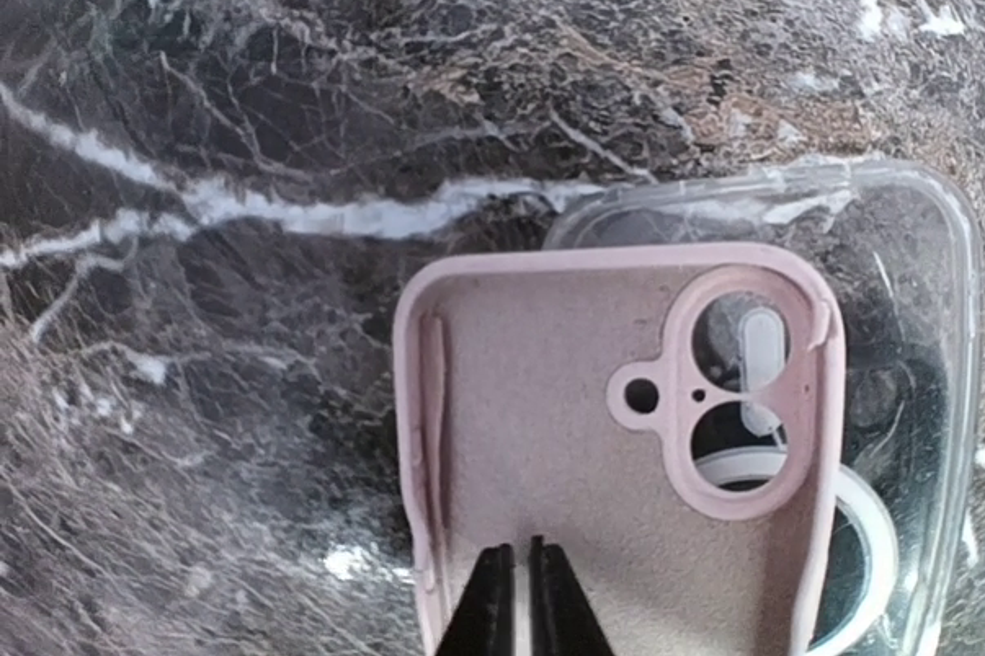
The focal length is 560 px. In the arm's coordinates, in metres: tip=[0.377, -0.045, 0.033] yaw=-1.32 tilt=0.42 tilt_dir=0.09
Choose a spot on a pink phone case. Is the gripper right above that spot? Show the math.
Pink phone case: at (572, 449)
Spot straight below the gripper: (516, 525)
Gap right in the image ≈ 0.008 m
Gap up in the image ≈ 0.025 m
Image right, in the arm's axes = (cos(yaw), sin(yaw)) = (cos(-1.32), sin(-1.32)) = (0.248, -0.969)
Image up, in the arm's axes = (-sin(yaw), cos(yaw)) = (0.969, 0.248)
Move = gap right × image right + gap up × image up = 0.008 × (0.248, -0.969) + 0.025 × (0.969, 0.248) = (0.026, -0.002) m
Goal = tip + move = (0.377, -0.045) + (0.026, -0.002) = (0.403, -0.047) m
Length of the move = √(0.026² + (-0.002)²) = 0.026 m
Lined up (within 0.02 m)? 0.026 ≥ 0.02, so no
